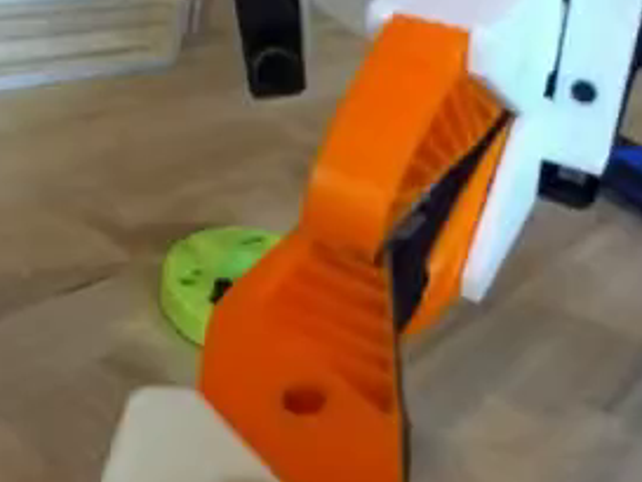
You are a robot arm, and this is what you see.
camera-to-spot at x=24, y=172 distance:
0.50m
camera-to-spot at x=24, y=257 distance:
0.44m
camera-to-spot at x=372, y=250 distance:
0.18m
camera-to-spot at x=400, y=203 distance:
0.18m
camera-to-spot at x=520, y=464 distance:
0.40m
camera-to-spot at x=43, y=104 distance:
0.57m
